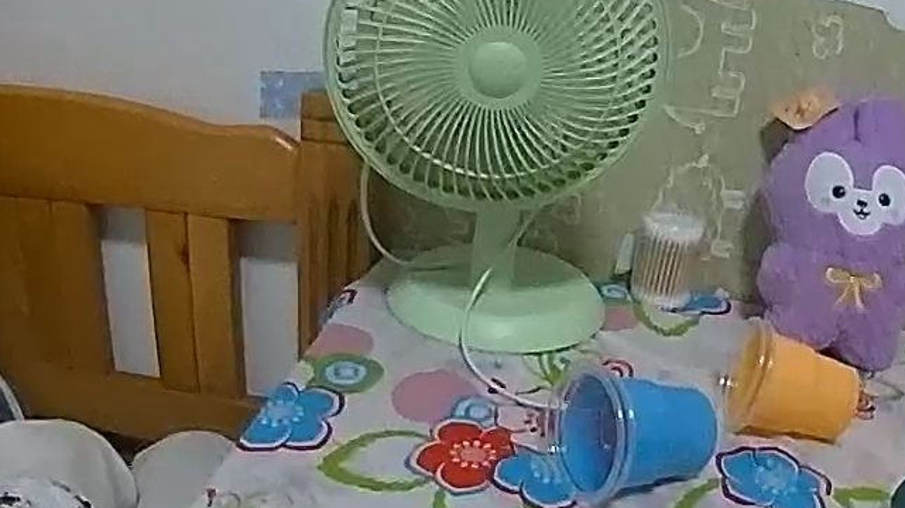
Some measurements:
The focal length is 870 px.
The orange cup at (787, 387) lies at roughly 0.553 m from the camera.
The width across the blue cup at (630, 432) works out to 0.094 m.
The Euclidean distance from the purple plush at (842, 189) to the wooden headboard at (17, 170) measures 0.787 m.
